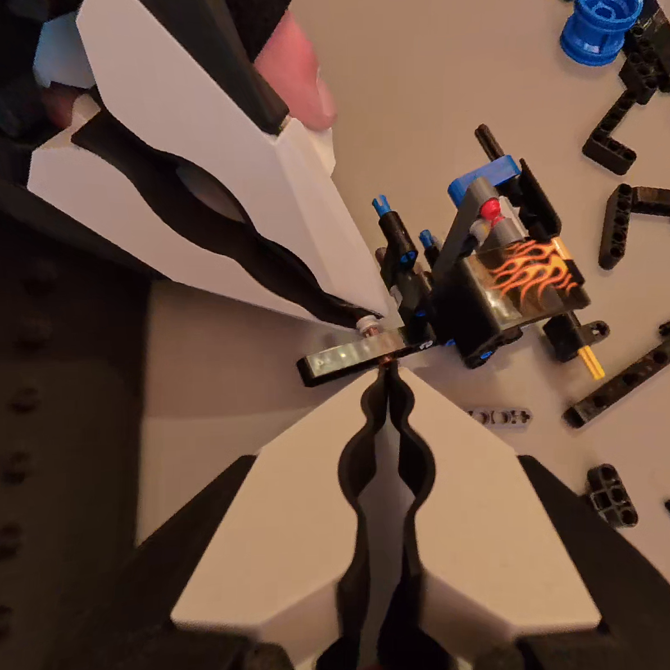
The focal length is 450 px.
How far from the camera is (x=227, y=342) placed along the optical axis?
183 mm

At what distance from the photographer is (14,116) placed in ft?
0.429

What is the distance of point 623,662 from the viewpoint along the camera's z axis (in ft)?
0.158

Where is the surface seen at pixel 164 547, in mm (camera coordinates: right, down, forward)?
(-27, 36, 72)

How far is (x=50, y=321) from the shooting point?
0.168 metres

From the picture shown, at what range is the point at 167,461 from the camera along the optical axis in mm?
164

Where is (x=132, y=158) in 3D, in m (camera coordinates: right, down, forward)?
(-0.051, -0.042, 0.135)

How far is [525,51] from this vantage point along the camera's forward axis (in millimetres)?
245

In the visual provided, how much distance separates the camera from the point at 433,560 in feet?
0.216

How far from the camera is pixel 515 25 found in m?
0.252

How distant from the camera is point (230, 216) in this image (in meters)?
0.159

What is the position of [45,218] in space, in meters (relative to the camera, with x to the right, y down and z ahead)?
(-0.079, -0.029, 0.147)
